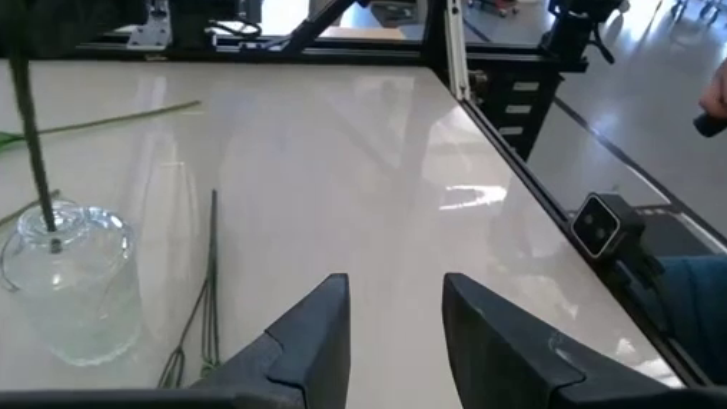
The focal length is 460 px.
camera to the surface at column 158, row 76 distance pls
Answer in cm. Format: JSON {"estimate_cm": 63}
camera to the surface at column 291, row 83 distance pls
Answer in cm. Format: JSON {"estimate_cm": 66}
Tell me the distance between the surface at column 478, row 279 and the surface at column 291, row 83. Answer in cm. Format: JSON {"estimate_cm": 41}
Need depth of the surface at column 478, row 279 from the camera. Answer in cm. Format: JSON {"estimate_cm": 39}
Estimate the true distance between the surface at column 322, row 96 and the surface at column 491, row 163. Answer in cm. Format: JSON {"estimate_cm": 25}
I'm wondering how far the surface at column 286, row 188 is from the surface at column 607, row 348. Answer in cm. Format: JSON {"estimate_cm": 31}
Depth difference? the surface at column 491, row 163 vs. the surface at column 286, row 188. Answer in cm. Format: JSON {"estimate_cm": 8}
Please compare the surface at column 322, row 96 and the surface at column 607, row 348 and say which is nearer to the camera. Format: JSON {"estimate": "surface at column 607, row 348"}
